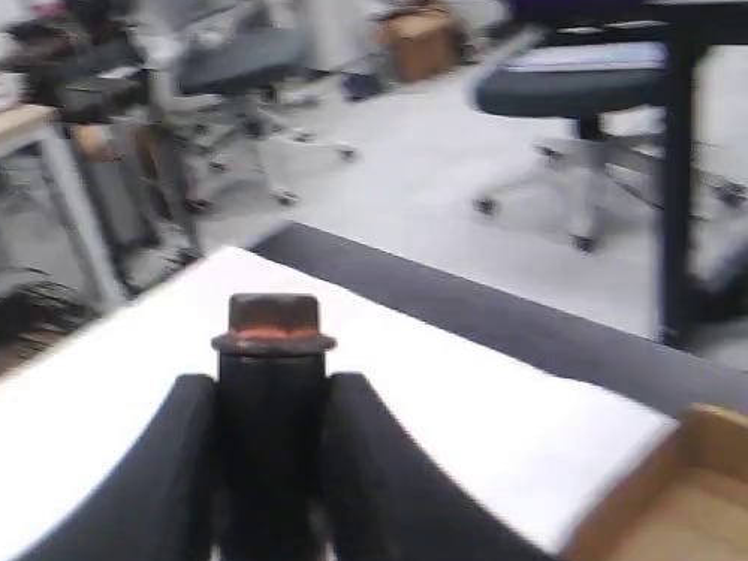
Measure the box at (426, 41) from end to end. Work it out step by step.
Real span: about 31.2 cm
Endpoints: (391, 54), (457, 31)
Span in pixels = sqrt((457 - 391)^2 + (54 - 31)^2) = 70 px
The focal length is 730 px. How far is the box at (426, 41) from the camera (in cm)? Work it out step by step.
Distance = focal length * real span / span in pixels = 730 * 31.2 / 70 = 325.4 cm
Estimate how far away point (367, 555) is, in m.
0.084
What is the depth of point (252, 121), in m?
2.866
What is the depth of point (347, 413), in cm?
10.1
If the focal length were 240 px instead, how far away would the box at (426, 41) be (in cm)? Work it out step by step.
Distance = focal length * real span / span in pixels = 240 * 31.2 / 70 = 107.0 cm
